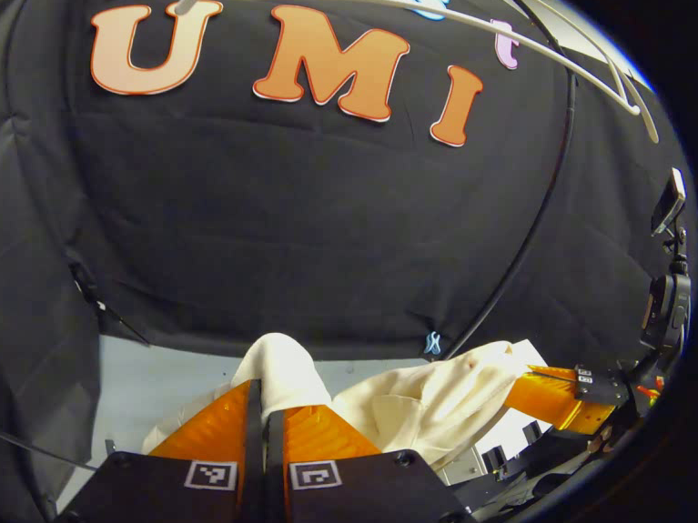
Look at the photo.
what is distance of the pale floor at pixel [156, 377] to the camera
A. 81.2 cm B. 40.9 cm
A
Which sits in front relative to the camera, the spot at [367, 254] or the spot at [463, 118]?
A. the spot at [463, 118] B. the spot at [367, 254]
A
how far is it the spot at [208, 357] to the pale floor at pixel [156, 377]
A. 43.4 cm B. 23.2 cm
B
